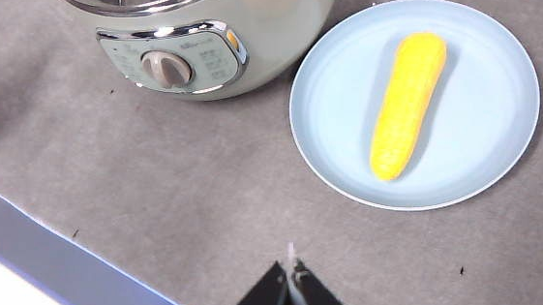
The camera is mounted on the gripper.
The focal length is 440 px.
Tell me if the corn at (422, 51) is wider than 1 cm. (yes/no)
Yes.
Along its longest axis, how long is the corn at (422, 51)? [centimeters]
13.0 cm.
